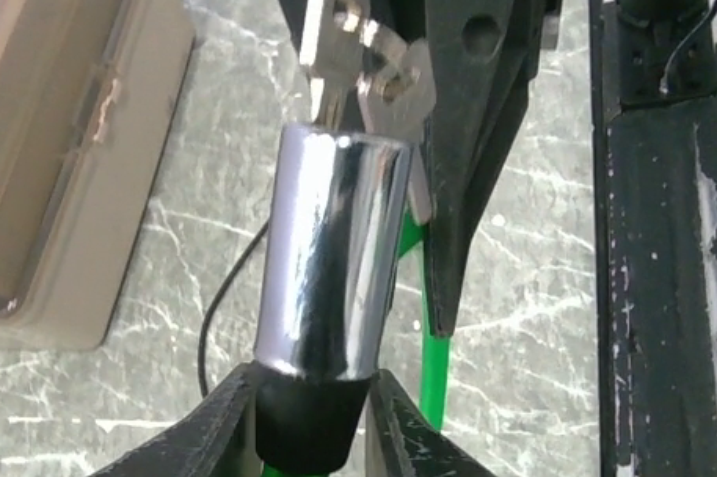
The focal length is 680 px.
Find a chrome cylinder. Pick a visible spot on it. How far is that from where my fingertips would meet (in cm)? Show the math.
Where the fingertips would meet: pixel (317, 382), depth ≈ 14.9 cm
Chrome cylinder: pixel (339, 187), depth ≈ 10.6 cm
Ahead = object depth - fingertip depth = 10.6 - 14.9 = -4.3 cm
Right of the fingertips ≈ 0.5 cm
Down from the fingertips ≈ -3.5 cm
Distance = √(ahead² + right² + down²) = √((-4.3)² + 0.5² + (-3.5)²) = 5.6 cm
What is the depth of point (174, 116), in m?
0.743
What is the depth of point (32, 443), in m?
0.637
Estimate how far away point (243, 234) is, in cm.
63.8
